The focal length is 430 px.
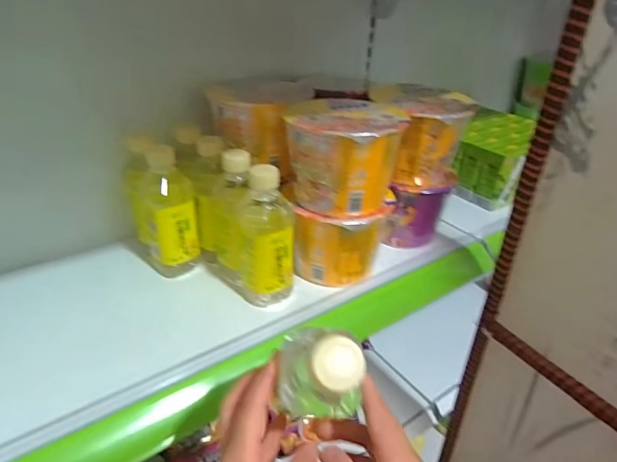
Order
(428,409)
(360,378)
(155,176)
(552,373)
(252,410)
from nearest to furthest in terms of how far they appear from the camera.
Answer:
(360,378)
(252,410)
(155,176)
(552,373)
(428,409)

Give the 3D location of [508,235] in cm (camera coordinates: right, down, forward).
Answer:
(26.7, 0.5, 57.2)

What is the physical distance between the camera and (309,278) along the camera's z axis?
0.564 meters

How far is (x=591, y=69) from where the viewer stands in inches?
17.78

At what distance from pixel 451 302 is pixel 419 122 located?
442 mm

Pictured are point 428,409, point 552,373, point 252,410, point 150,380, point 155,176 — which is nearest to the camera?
point 252,410

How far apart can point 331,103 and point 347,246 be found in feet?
0.615

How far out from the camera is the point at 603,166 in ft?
1.538

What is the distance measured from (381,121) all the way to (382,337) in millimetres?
622

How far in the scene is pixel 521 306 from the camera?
0.669 metres

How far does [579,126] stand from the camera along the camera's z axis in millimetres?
477

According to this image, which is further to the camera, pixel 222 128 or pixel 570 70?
pixel 222 128

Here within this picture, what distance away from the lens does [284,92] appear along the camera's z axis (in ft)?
1.878

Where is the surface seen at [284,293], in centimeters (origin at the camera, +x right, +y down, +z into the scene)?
(-3.1, 7.8, 53.8)

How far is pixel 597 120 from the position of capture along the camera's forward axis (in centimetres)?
46.1

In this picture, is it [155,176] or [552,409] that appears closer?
[155,176]

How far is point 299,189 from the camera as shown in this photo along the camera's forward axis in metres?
0.517

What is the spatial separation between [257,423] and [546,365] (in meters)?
0.470

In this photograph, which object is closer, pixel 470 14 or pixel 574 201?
pixel 574 201

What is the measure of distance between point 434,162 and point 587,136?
0.175m

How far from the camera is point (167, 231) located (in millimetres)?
530

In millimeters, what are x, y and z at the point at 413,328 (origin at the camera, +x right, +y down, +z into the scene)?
(227, 210, 925)

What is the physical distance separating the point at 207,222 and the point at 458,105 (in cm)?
37.0
